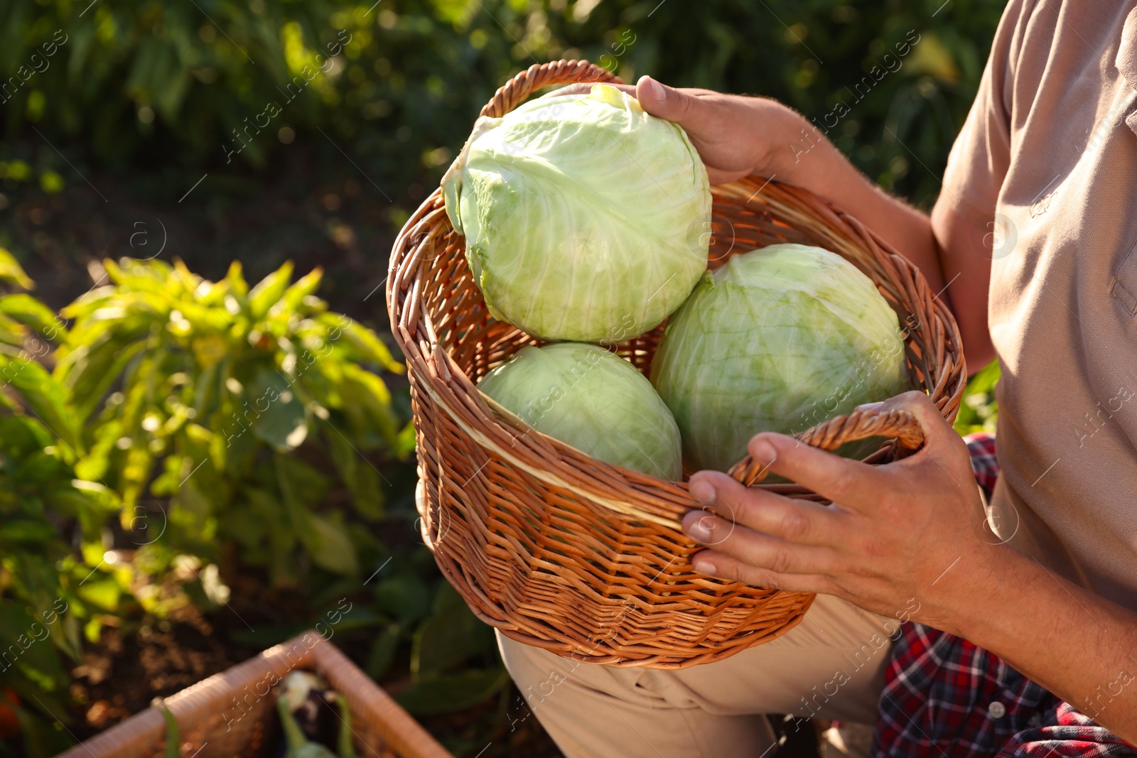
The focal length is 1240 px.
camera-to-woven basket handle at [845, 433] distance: 691 mm
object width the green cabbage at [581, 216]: 173 mm
